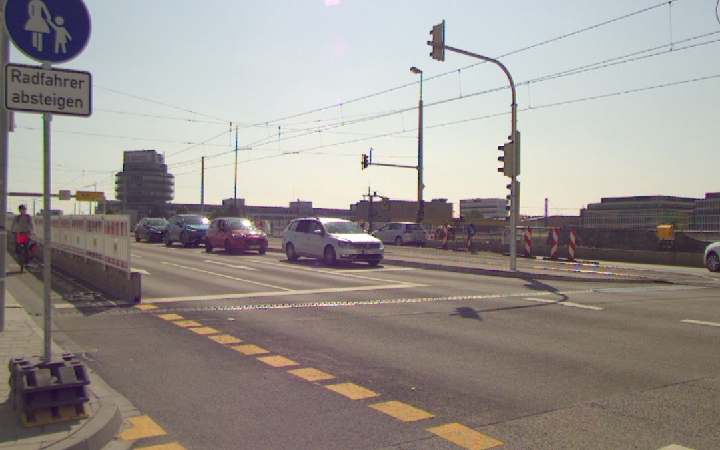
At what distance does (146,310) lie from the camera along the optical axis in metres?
9.91

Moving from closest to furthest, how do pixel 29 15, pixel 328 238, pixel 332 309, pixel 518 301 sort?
1. pixel 29 15
2. pixel 332 309
3. pixel 518 301
4. pixel 328 238

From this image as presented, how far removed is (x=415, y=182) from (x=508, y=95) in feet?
94.4

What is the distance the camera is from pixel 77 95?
4.70 m

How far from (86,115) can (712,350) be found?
6.95 meters

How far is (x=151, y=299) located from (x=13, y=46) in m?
7.27

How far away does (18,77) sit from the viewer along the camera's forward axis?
448 cm

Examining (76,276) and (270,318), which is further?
(76,276)

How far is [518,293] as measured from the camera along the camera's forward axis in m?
12.3

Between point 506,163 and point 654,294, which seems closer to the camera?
point 654,294

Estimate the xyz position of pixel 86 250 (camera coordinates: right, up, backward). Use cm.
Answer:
(-627, -55, -1472)

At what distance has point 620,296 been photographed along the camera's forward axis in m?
12.1

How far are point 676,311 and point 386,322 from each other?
4.62 metres

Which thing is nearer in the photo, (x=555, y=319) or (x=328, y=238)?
(x=555, y=319)

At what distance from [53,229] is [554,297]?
14784 mm

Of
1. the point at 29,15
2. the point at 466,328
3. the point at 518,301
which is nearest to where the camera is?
the point at 29,15

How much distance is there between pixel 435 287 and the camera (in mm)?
13474

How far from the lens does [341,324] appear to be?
8948 millimetres

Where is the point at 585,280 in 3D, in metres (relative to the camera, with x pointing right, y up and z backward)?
(4.94, -1.16, -14.79)

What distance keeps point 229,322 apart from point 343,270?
8.18 m

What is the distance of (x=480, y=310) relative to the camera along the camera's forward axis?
407 inches

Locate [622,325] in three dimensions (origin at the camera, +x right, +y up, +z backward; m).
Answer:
(3.56, -1.31, -9.20)

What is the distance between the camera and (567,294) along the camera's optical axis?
12.1m
